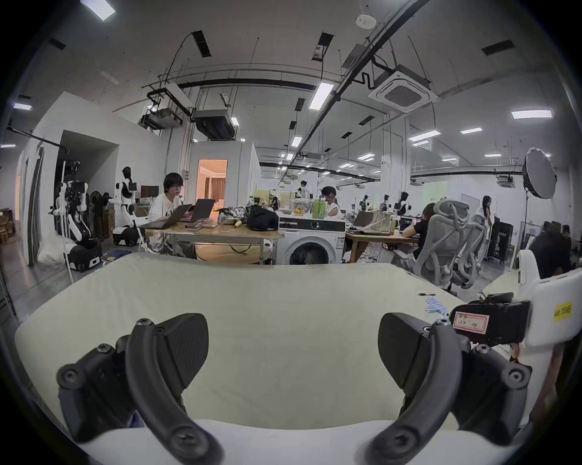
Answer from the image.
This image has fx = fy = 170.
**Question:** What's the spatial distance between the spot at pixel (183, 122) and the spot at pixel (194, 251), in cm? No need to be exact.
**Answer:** around 566 centimetres

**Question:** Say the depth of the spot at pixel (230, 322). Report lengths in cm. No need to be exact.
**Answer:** around 49 centimetres

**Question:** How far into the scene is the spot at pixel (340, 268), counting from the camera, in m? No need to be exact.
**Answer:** around 1.10 metres

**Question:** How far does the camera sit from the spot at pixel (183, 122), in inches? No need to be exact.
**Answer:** around 174 inches

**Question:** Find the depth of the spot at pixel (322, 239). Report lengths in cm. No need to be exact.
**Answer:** around 143 centimetres

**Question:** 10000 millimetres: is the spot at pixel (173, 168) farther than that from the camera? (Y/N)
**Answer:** N

